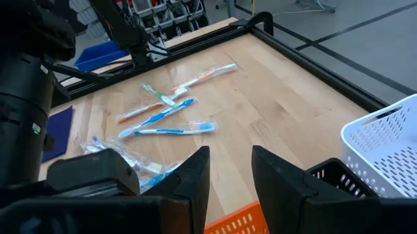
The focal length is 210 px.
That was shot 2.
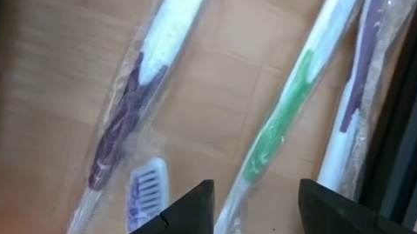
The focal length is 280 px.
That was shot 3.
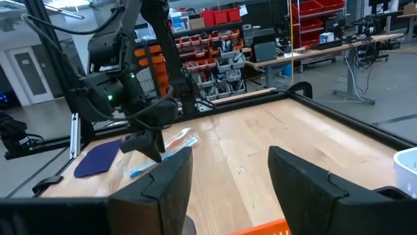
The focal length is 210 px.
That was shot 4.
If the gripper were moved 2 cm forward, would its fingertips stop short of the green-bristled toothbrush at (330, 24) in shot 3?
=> yes
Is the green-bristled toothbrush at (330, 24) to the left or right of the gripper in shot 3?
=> right
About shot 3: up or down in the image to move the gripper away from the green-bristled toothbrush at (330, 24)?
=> down
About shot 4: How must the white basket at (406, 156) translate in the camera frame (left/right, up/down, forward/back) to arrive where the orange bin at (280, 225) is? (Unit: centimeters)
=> left: 15 cm, then down: 7 cm, then back: 2 cm
